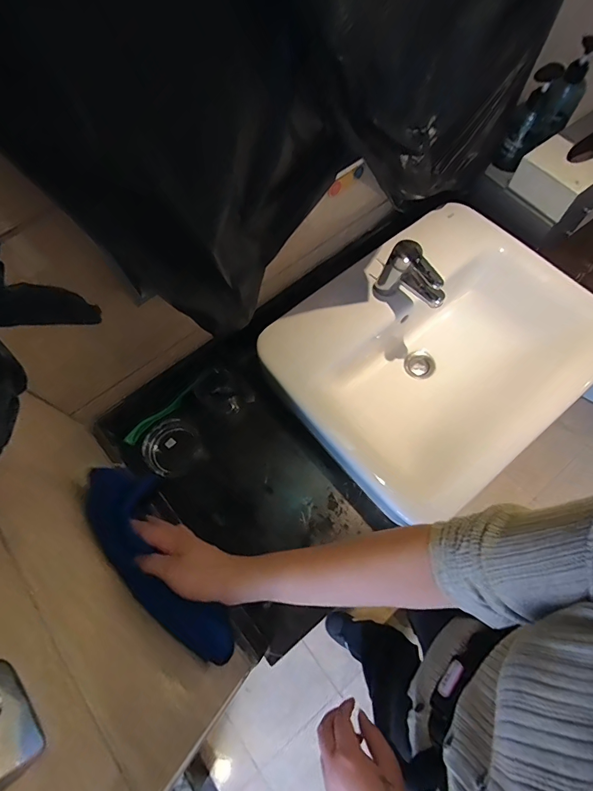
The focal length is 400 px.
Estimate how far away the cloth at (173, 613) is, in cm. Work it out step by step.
Endpoints: (105, 468), (208, 662)
Actual size ~ 24.1 cm
Size in the image = sqrt((208 - 105)**2 + (662 - 468)**2) = 220 px
Depth = focal length * actual size / size in the image = 400 * 24.1 / 220 = 43.8 cm
